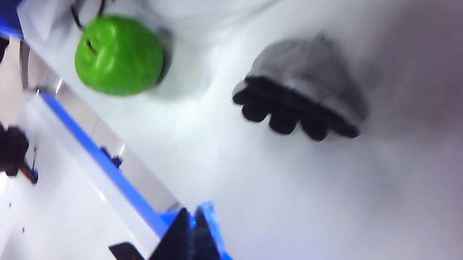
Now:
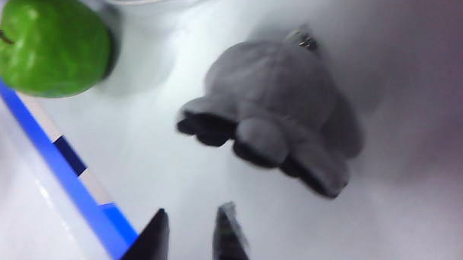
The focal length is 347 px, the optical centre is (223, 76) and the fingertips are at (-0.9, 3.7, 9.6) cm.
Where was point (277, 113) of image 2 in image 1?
[309, 79]
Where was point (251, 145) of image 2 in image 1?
[292, 100]
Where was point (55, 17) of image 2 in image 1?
[130, 32]
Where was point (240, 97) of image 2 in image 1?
[283, 70]
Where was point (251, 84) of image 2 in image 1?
[289, 62]
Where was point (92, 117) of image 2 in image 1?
[145, 116]
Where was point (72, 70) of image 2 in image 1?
[140, 72]
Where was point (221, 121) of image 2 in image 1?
[272, 84]
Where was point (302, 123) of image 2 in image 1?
[327, 86]
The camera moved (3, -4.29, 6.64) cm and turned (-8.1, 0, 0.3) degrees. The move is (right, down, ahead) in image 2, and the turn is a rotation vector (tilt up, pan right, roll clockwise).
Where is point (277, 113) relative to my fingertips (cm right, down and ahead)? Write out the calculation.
Same point in image 1: (309, 79)
Lens distortion: small
Corrected for the turn = (309, 79) rotated by (8.1, 0, -0.3) degrees = (310, 29)
Parallax in y = 29 - 113 = -84 px
Pixels from centre = 29 - 76 = -47 px
Depth = (focal length * move down - pixels from centre * move ahead) / parallax = (347 * (-4.29) - (-47) * 6.64) / (-84) = (-1488.63 - (-312.08)) / (-84) = -1176.55 / (-84) = 14.0 cm
Right of the camera = (x - centre x) * depth / focal length = (277 - 223) * 14.0 / 347 = 2.2 cm
Down from the camera = (y - centre y) * depth / focal length = (113 - 76) * 14.0 / 347 = 1.5 cm
From the fingertips = (right, down, depth) - fingertips = (2.2, 1.5, 14.0) - (-0.9, 3.7, 9.6) = (3.1, -2.2, 4.4) cm
If I closed now, would that point be between the fingertips? no
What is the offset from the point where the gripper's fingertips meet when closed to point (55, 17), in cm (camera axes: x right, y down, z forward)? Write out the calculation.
Same point in image 1: (130, 32)
Lens distortion: small
Corrected for the turn = (130, 32) rotated by (8.1, 0, -0.3) degrees = (127, -19)
Parallax in x = 127 - 55 = 72 px
Pixels from centre = 127 - 223 = -96 px
Depth = (focal length * move right - pixels from centre * move ahead) / parallax = (347 * 3 - (-96) * 6.64) / 72 = (1041 - (-637.44)) / 72 = 1678.44 / 72 = 23.3 cm
Right of the camera = (x - centre x) * depth / focal length = (55 - 223) * 23.3 / 347 = -11.3 cm
Down from the camera = (y - centre y) * depth / focal length = (17 - 76) * 23.3 / 347 = -4.0 cm
From the fingertips = (right, down, depth) - fingertips = (-11.3, -4.0, 23.3) - (-0.9, 3.7, 9.6) = (-10.4, -7.7, 13.7) cm
If I closed now, would that point be between the fingertips? no
